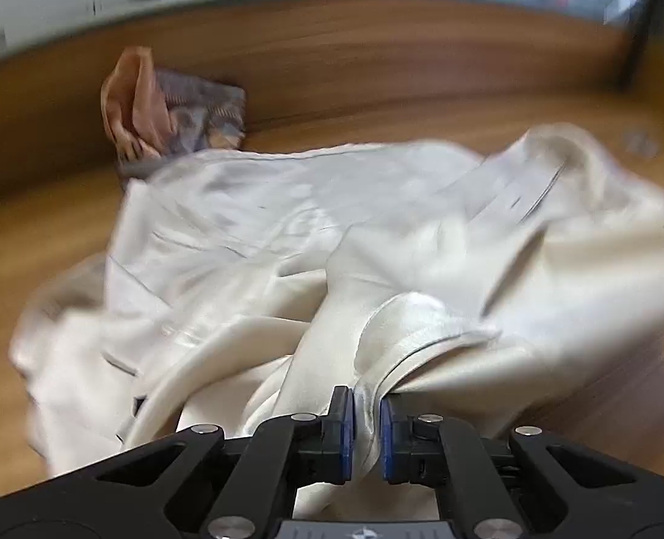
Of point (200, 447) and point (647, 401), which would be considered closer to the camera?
point (200, 447)

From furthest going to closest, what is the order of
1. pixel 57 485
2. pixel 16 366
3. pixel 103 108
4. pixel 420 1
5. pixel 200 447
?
pixel 420 1
pixel 103 108
pixel 16 366
pixel 200 447
pixel 57 485

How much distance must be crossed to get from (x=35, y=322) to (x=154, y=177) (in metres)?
0.155

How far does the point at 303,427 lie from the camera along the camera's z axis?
10.0cm

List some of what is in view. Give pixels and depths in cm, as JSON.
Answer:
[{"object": "cream satin shirt", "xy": [269, 244], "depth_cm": 33.5}]

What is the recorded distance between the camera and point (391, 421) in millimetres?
111

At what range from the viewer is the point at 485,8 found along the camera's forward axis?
48.4 cm

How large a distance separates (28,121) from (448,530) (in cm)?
45.1

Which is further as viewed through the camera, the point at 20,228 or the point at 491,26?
the point at 491,26

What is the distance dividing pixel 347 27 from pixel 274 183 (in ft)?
0.628

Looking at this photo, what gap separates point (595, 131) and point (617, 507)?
2.149ft

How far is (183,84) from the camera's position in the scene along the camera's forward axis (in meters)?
0.388

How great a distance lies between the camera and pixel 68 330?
25.8 centimetres

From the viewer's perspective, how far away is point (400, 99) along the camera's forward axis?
52.8 centimetres

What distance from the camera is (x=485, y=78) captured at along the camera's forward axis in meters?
0.565

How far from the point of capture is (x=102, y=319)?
0.266 metres

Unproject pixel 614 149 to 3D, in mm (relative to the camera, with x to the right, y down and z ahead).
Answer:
(389, -173, 539)

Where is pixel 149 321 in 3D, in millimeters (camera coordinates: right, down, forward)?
(-108, 29, 255)
